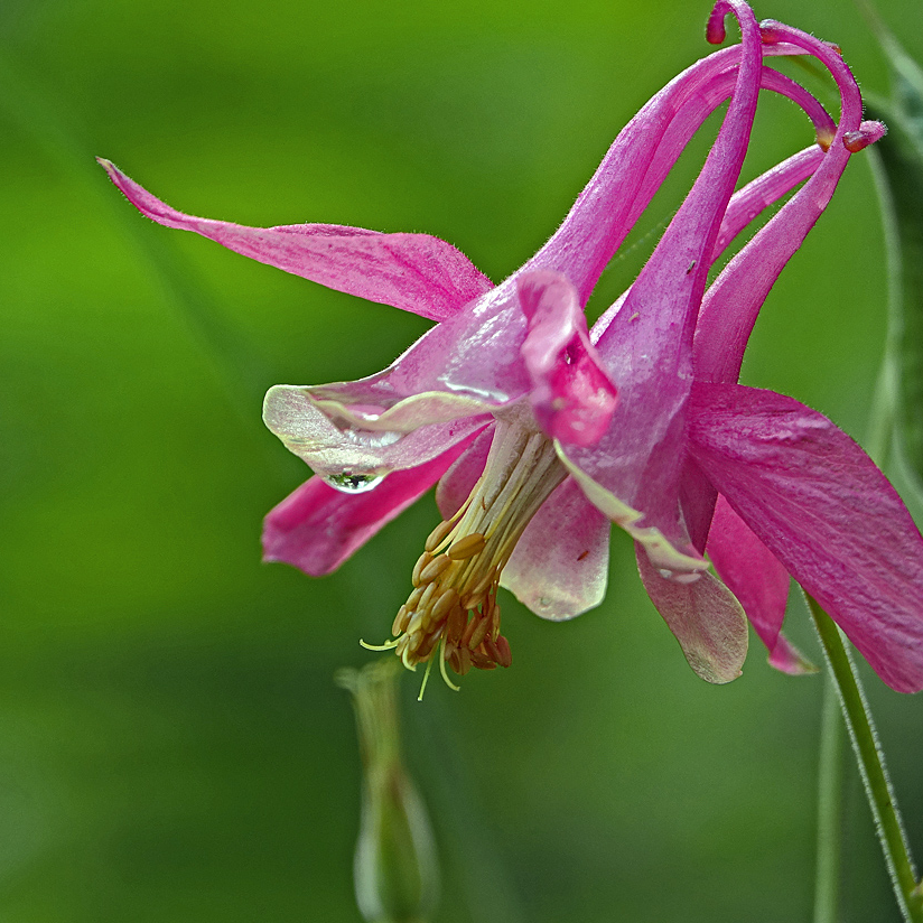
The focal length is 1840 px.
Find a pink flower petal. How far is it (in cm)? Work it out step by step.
Location: (668, 335)
Edges: (623, 528), (746, 6)
Span in the image = √((746 - 623)² + (528 - 6)²) = 536 px
Real span ≈ 2.6 cm
Depth = focal length · real span / span in the image = 1840 · 2.6 / 536 = 8.9 cm
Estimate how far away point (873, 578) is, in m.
0.09
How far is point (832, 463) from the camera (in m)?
0.09
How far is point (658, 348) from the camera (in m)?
0.09
